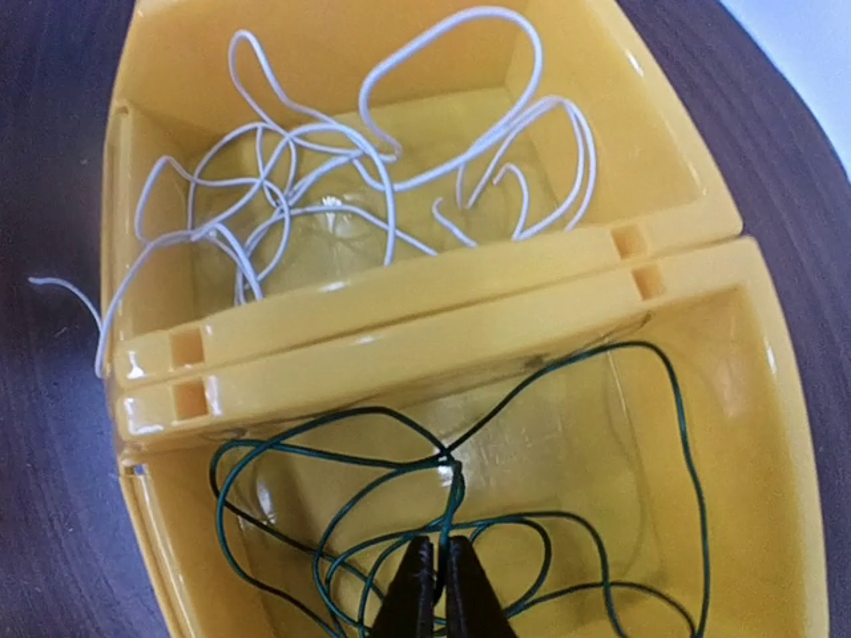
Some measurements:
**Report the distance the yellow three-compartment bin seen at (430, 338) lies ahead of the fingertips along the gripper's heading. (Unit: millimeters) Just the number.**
7

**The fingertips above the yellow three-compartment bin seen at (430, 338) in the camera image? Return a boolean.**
false

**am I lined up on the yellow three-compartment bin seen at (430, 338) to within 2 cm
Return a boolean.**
false

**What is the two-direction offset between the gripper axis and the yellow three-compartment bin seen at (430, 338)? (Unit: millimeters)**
left: 2 and up: 52

